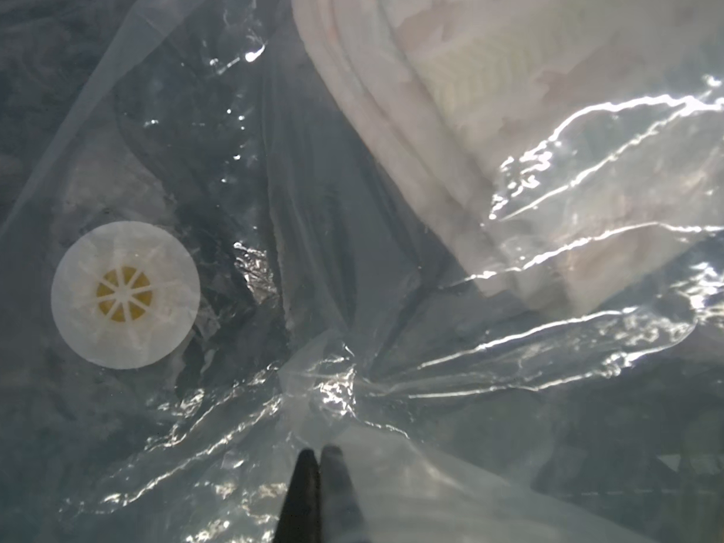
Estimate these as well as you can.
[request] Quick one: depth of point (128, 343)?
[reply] 14.3cm
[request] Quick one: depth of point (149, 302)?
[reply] 14.5cm
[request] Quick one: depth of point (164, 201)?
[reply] 14.7cm
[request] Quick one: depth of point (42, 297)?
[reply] 13.3cm
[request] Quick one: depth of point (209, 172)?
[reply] 15.2cm
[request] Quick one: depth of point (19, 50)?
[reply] 13.3cm
